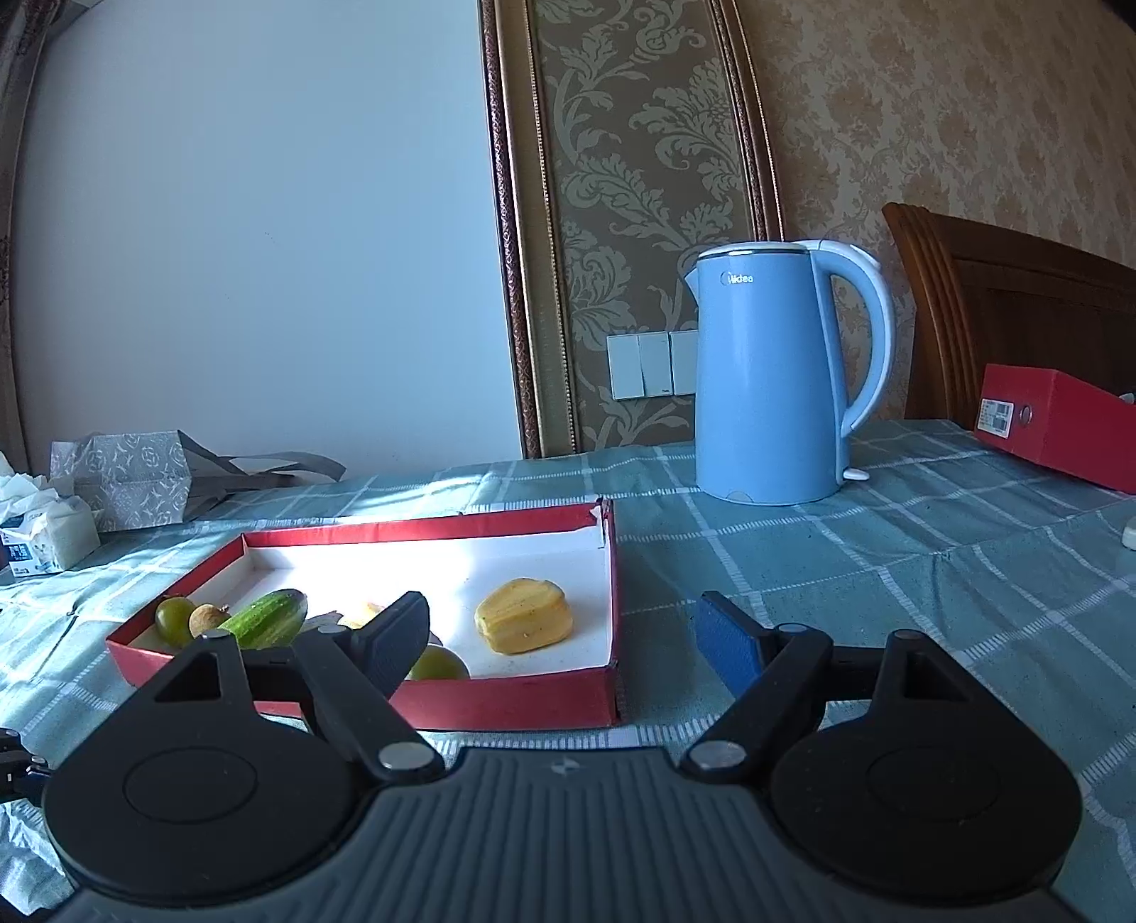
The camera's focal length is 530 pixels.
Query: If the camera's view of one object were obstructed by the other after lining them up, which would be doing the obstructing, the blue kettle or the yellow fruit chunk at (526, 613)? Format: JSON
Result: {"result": "the yellow fruit chunk"}
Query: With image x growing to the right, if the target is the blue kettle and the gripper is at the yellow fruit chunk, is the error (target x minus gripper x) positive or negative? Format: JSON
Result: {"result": "positive"}
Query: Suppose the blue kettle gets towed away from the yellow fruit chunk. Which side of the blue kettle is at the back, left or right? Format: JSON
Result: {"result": "left"}
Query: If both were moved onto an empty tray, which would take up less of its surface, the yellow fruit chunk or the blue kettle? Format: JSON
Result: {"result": "the yellow fruit chunk"}
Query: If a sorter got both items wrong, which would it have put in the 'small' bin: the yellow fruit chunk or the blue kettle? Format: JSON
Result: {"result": "the blue kettle"}
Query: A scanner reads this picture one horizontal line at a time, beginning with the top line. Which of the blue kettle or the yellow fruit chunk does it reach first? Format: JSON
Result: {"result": "the blue kettle"}
